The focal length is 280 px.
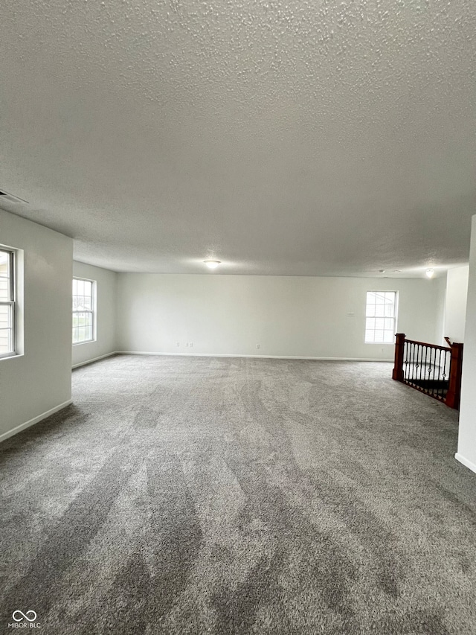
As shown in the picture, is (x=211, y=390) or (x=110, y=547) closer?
(x=110, y=547)

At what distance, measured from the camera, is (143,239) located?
4.04 metres

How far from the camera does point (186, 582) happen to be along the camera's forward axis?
1477mm

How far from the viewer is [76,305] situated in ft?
21.7

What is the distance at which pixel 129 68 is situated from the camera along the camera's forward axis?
1048mm

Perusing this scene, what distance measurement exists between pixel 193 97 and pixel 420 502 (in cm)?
300

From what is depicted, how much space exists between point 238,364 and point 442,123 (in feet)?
21.2

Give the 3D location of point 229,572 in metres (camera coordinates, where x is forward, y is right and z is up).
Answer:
(1.53, -0.05, -1.39)

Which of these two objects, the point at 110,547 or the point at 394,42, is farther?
the point at 110,547

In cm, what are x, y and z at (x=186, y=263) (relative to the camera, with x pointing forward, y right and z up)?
(634, -117, 121)

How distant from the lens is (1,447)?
2.84 m

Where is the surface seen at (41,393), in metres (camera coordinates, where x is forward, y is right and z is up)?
(3.57, -2.50, -0.97)

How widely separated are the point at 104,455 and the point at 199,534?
4.64ft

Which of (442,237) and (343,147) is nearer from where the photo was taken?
(343,147)

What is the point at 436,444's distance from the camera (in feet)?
10.2

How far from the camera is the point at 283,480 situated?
239 cm

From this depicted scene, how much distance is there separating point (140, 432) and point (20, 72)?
10.4 ft

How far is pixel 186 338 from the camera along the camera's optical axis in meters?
8.52

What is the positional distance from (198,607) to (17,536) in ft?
4.15

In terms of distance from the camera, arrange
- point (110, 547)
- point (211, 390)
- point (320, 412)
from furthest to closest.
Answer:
point (211, 390), point (320, 412), point (110, 547)

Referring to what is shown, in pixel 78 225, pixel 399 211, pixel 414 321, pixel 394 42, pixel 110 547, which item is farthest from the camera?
pixel 414 321

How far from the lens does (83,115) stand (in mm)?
1335

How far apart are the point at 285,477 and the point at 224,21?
9.27 feet
